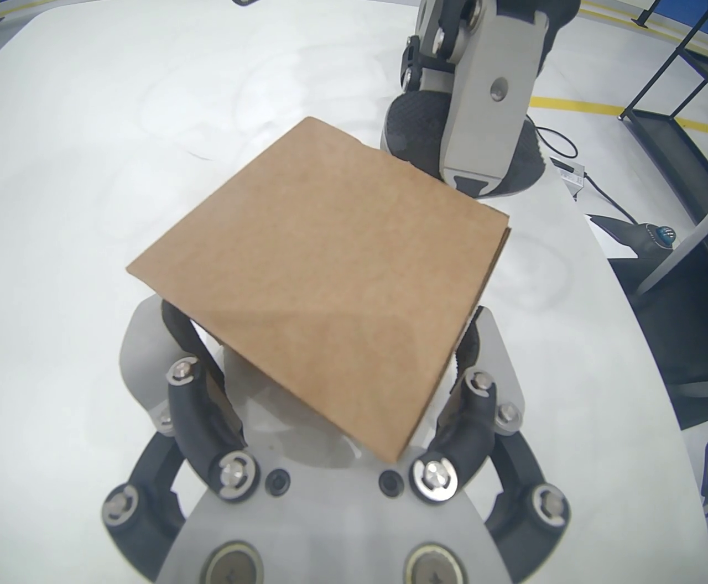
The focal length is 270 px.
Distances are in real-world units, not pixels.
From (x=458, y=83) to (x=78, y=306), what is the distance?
201 mm

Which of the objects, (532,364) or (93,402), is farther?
(532,364)

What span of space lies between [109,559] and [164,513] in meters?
0.08

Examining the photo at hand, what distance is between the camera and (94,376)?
0.12m

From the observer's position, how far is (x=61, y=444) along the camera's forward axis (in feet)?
0.36

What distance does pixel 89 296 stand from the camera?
0.14 meters

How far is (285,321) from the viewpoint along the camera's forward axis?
0.213 ft

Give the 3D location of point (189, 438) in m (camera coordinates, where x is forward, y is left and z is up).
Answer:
(0.065, 0.038, -0.036)

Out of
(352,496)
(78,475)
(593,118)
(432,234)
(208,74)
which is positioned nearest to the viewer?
(352,496)

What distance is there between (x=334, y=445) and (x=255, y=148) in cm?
20.6

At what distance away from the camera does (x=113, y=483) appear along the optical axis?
107 millimetres

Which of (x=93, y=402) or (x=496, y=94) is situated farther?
(x=93, y=402)

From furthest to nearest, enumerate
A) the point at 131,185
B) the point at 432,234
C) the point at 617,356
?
the point at 131,185 → the point at 617,356 → the point at 432,234

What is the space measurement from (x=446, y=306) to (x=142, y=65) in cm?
35.6

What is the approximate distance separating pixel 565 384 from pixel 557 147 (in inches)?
59.99

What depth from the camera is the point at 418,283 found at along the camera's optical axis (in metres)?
0.07

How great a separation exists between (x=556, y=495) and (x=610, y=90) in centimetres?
260.6

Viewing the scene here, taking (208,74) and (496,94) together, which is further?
(208,74)

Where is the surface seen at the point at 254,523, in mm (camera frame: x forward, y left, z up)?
(50, 17, -45)

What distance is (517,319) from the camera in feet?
0.52

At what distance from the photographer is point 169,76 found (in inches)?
9.04

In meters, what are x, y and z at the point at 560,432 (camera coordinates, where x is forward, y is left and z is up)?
(0.131, -0.117, -0.071)

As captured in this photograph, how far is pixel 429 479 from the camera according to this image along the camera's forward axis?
0.06 meters
